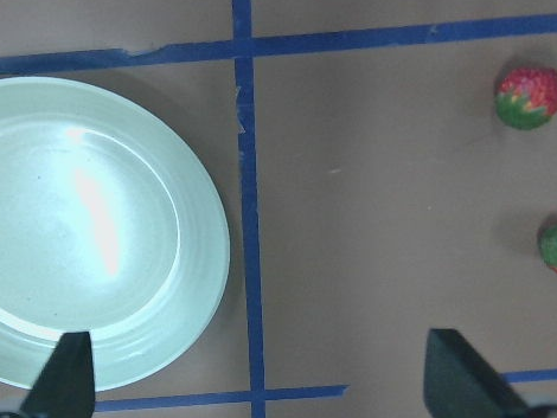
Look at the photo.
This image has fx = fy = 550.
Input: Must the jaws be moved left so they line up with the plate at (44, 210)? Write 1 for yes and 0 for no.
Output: 1
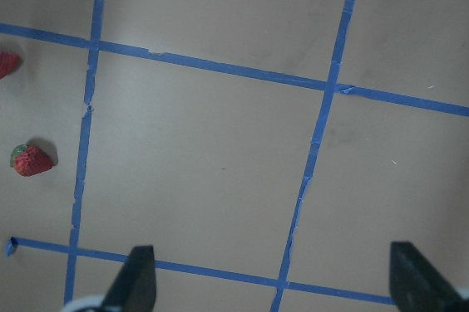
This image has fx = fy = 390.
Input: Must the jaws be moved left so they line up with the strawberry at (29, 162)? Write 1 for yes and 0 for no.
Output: 1
